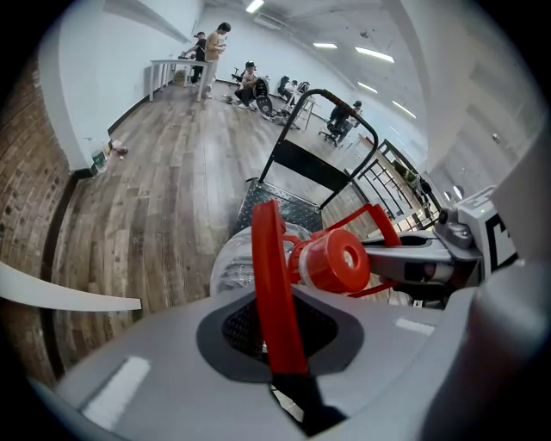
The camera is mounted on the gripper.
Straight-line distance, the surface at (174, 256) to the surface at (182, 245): 0.07m.
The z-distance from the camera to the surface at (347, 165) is 2.76m.
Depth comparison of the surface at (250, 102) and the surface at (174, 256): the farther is the surface at (250, 102).
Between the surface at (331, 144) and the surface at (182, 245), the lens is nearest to the surface at (182, 245).
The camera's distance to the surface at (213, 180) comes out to 0.92m.
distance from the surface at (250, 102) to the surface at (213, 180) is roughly 2.52m
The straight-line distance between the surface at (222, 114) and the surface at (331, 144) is 3.05m.
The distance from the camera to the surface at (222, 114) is 1.63m.
